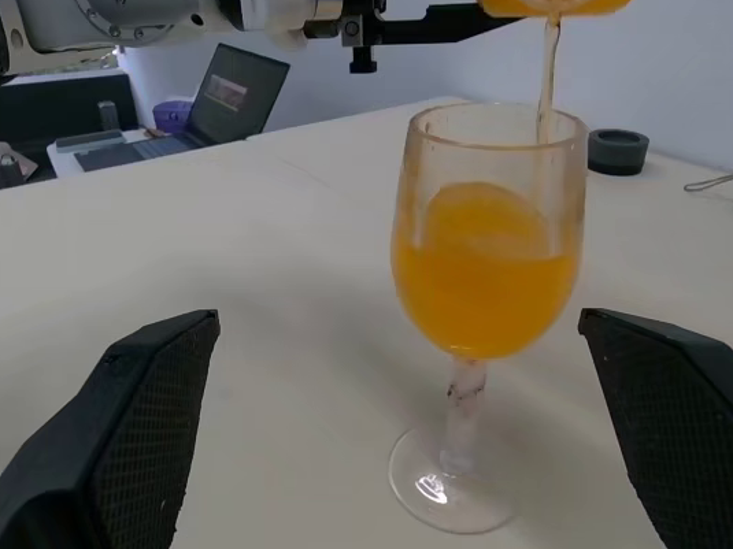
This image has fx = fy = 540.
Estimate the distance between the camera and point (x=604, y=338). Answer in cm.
10 cm
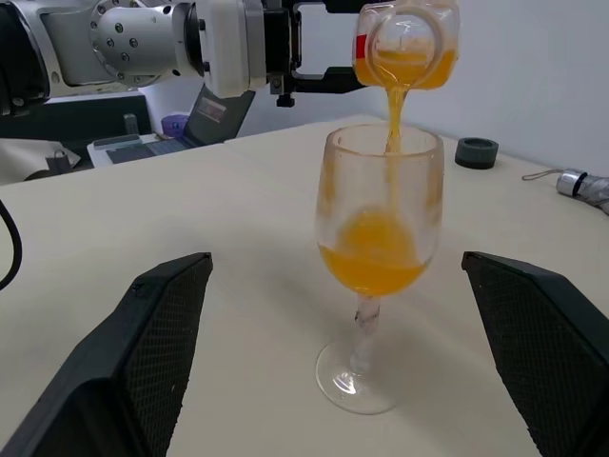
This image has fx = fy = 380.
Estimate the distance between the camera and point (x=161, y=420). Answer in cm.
7 cm
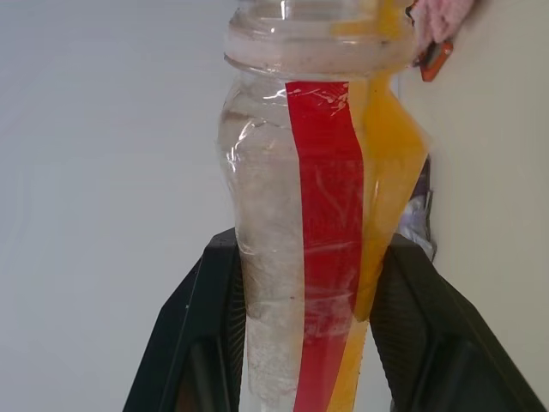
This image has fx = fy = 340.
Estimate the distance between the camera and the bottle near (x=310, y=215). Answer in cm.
7 cm
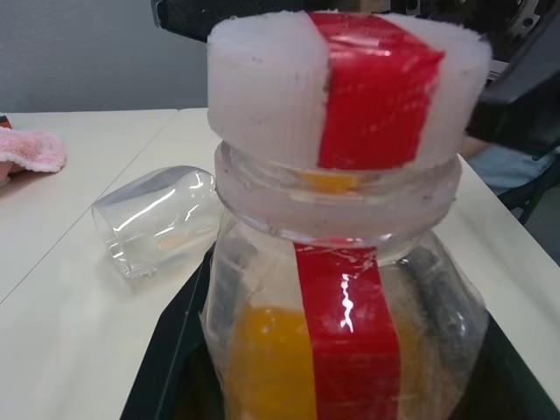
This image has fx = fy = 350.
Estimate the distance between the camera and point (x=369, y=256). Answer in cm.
6 cm
